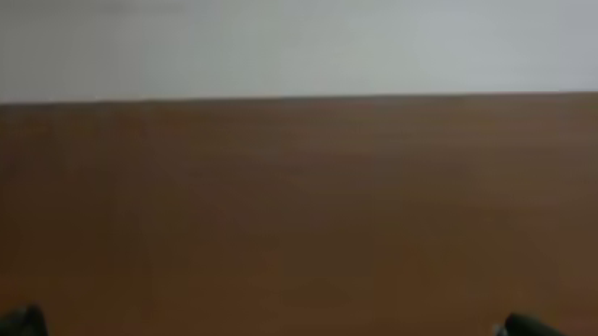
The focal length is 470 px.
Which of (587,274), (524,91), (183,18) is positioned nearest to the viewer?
(587,274)

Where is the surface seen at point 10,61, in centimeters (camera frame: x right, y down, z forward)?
(-36.8, -13.6, 58.3)

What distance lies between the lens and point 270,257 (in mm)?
386

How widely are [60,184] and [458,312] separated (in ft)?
1.302

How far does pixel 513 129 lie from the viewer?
59.9cm

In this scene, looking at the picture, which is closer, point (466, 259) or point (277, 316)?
point (277, 316)

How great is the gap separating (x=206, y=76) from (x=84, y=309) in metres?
0.359

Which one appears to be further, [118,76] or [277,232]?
[118,76]

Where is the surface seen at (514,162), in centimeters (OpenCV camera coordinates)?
(23.7, -0.6, 52.6)

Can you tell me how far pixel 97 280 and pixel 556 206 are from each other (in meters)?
0.415

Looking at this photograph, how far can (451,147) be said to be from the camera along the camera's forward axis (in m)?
0.555

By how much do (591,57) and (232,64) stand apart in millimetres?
480

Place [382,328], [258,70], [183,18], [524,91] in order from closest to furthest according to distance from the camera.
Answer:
[382,328]
[183,18]
[258,70]
[524,91]

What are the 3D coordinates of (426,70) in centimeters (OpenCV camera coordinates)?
(16.9, -13.0, 63.1)

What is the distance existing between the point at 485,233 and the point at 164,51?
43.1 centimetres

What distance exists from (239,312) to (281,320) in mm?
31

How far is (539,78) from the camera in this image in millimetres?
650

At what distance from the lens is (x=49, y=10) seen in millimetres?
557

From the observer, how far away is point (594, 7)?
1.989 ft

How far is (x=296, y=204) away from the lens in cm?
45.1

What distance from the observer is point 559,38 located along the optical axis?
624 mm

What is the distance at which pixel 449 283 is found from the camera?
36.3 centimetres

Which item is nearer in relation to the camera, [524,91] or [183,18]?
[183,18]
